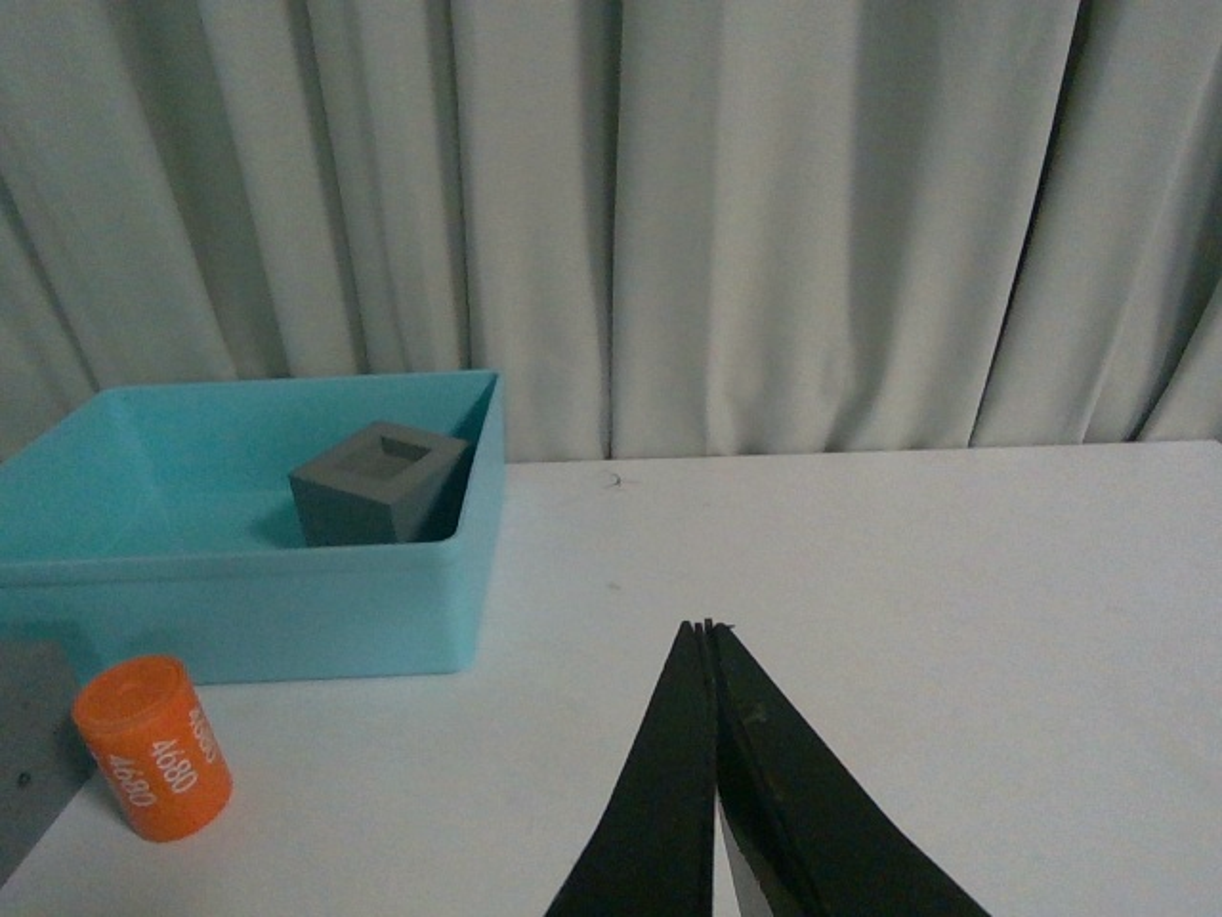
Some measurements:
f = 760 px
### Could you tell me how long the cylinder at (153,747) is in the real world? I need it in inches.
3.6

